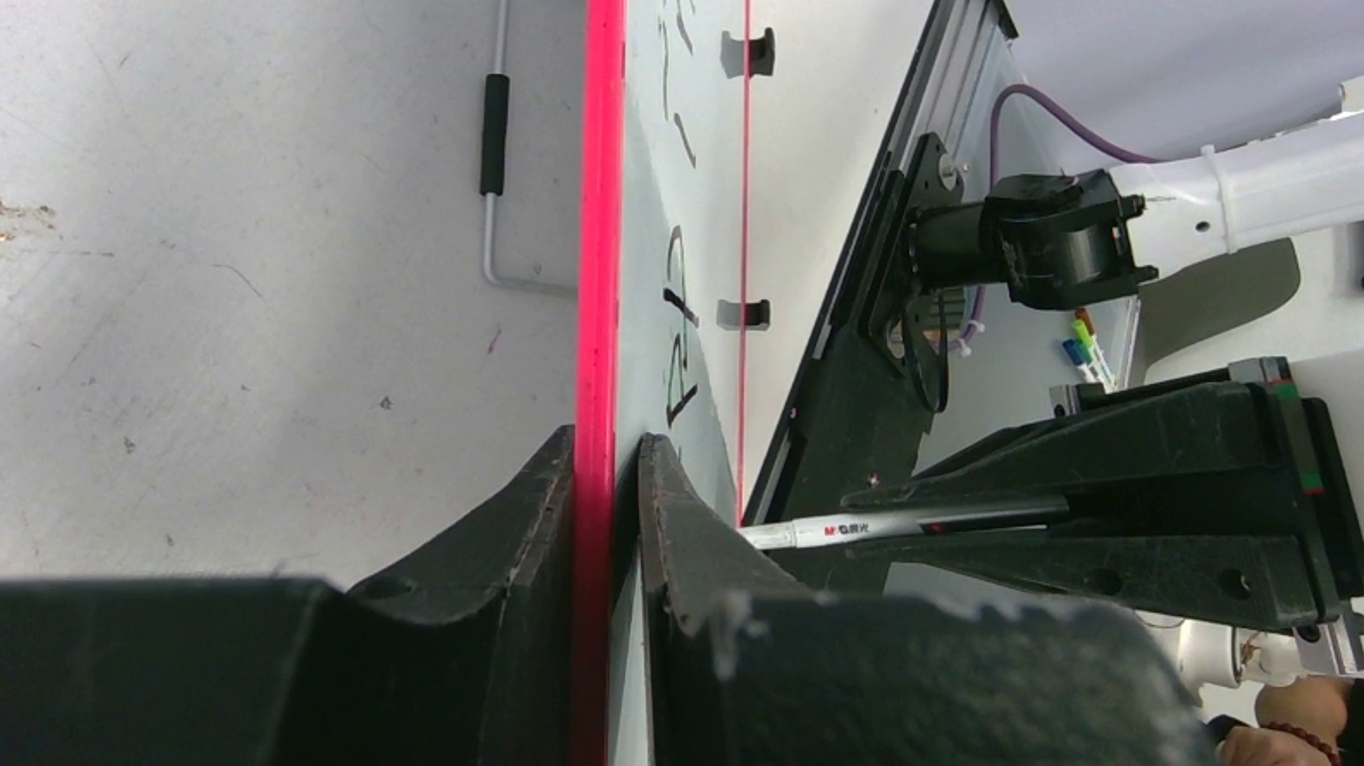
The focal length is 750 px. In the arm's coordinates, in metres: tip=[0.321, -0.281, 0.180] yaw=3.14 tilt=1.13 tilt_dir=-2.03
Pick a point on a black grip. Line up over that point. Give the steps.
Black grip: pixel (496, 85)
Spot straight below the gripper: (315, 426)
Error right in the image ≈ 0.073 m
Error up in the image ≈ 0.150 m
Image right, in the arm's axes = (cos(yaw), sin(yaw)) = (cos(3.14), sin(3.14)) = (-1.000, 0.002)
Image up, in the arm's axes = (-sin(yaw), cos(yaw)) = (-0.002, -1.000)
Move = error right · image right + error up · image up = 0.073 · (-1.000, 0.002) + 0.150 · (-0.002, -1.000) = (-0.073, -0.150) m
Target = tip + move = (0.321, -0.281) + (-0.073, -0.150) = (0.248, -0.431) m
Length of the move = √((-0.073)² + (-0.150)²) = 0.167 m
Lined up already (within 0.02 m)? 0.167 ≥ 0.02, so no
